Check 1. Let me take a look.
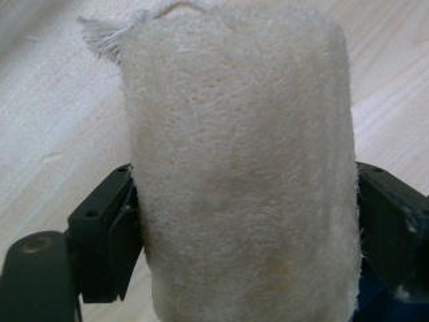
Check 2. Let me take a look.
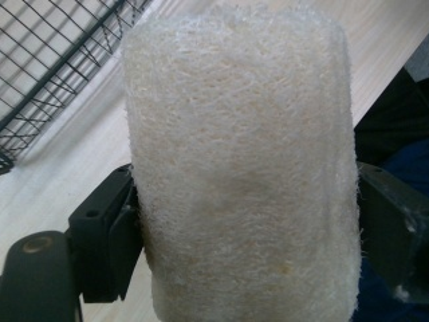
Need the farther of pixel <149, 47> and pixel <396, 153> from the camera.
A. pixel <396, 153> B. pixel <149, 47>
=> A.
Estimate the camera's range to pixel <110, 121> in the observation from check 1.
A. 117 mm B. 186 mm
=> A.
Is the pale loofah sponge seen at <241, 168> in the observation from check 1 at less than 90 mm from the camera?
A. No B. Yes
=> B.
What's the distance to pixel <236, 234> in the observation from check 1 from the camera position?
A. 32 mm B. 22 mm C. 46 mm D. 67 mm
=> D.
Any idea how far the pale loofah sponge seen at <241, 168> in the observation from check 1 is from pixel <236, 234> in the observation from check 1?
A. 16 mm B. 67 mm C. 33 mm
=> A.
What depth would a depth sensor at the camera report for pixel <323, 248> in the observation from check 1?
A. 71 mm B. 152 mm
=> A.
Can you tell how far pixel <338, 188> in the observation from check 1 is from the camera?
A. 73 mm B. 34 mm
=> A.
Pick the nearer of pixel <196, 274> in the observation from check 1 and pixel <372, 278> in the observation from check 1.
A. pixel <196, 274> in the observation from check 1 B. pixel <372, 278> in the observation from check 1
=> A.
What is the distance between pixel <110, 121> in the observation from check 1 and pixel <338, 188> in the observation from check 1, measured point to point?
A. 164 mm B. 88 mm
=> B.
